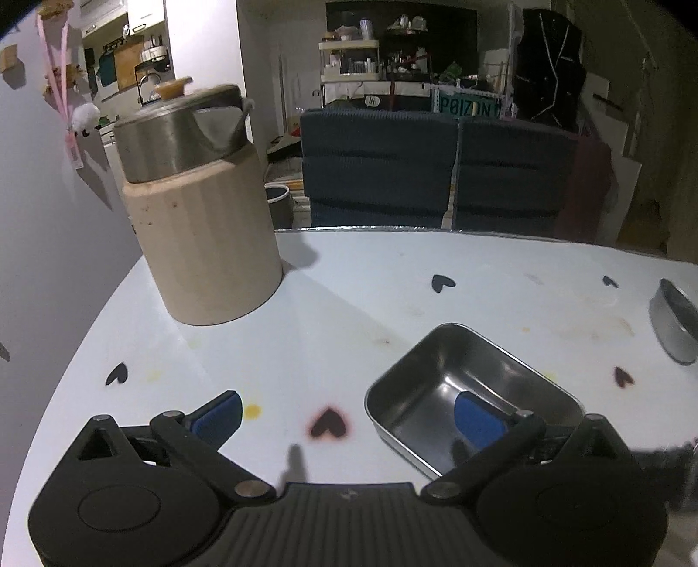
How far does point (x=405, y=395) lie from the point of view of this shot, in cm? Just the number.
22.7

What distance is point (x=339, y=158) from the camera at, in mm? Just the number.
730

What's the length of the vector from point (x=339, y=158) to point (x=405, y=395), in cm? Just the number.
67.2

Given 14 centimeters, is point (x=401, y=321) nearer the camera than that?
nope

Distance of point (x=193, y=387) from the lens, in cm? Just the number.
25.4

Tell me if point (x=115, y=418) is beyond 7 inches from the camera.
yep

